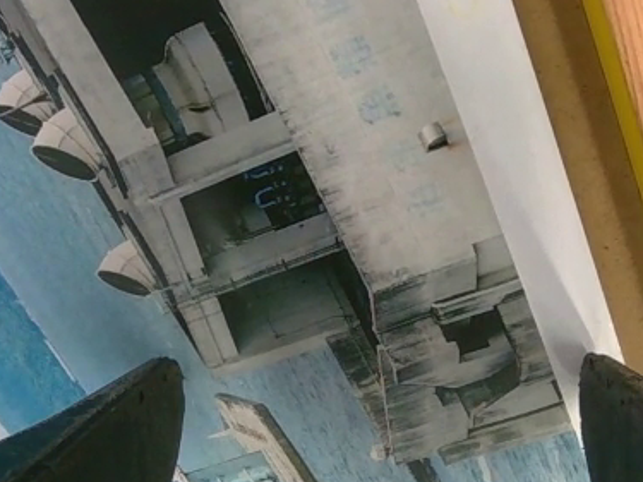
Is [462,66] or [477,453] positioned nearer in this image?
[462,66]

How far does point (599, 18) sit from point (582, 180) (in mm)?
29

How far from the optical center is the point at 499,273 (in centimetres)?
14.1

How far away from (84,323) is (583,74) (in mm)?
109

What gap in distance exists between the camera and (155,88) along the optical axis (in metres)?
0.14

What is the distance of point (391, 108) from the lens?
132 mm

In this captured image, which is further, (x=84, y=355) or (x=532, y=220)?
(x=84, y=355)

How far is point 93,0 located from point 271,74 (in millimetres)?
32

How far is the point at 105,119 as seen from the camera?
13.9 cm

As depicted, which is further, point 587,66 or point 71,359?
point 71,359

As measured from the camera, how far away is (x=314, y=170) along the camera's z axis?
0.14 meters

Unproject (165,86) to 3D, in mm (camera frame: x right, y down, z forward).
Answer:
(-27, -27, 135)

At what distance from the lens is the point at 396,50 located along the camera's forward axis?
5.04 inches

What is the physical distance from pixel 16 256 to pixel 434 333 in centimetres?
8.5

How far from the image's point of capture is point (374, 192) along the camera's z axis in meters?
0.14

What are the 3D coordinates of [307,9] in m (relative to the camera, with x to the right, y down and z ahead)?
(-0.002, -0.039, 0.127)

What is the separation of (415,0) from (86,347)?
96 millimetres

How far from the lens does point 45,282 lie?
0.504 feet

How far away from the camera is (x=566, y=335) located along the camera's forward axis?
0.473 feet

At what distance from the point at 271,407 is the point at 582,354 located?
66 mm

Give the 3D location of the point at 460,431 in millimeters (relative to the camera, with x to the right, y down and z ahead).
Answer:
(30, 41, 156)
